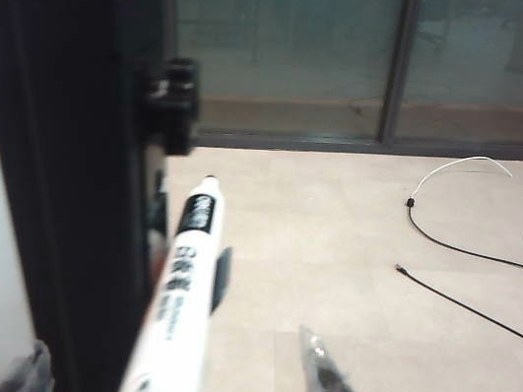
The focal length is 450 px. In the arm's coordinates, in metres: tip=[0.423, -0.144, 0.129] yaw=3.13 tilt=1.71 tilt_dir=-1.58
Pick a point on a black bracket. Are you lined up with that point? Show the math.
Black bracket: at (173, 104)
Going straight down, the gripper lands at: (176, 357)
Offset right in the image ≈ -0.003 m
Offset up in the image ≈ 0.026 m
Image right, in the arm's axes = (cos(yaw), sin(yaw)) = (cos(3.13), sin(3.13)) = (-1.000, 0.012)
Image up, in the arm's axes = (-sin(yaw), cos(yaw)) = (-0.012, -1.000)
Move = offset right × image right + offset up × image up = -0.003 × (-1.000, 0.012) + 0.026 × (-0.012, -1.000) = (0.003, -0.026) m
New position = tip + move = (0.423, -0.144) + (0.003, -0.026) = (0.426, -0.170) m
Distance to move = √(0.003² + (-0.026)²) = 0.026 m
Lined up (within 0.02 m)? 0.026 ≥ 0.02, so no
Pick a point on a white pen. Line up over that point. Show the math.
White pen: at (184, 282)
Going straight down, the gripper lands at: (176, 357)
Offset right in the image ≈ -0.001 m
Offset up in the image ≈ 0.026 m
Image right, in the arm's axes = (cos(yaw), sin(yaw)) = (cos(3.13), sin(3.13)) = (-1.000, 0.012)
Image up, in the arm's axes = (-sin(yaw), cos(yaw)) = (-0.012, -1.000)
Move = offset right × image right + offset up × image up = -0.001 × (-1.000, 0.012) + 0.026 × (-0.012, -1.000) = (0.001, -0.026) m
New position = tip + move = (0.423, -0.144) + (0.001, -0.026) = (0.424, -0.170) m
Distance to move = √(0.001² + (-0.026)²) = 0.026 m
Already lined up (within 0.02 m)? 0.026 ≥ 0.02, so no
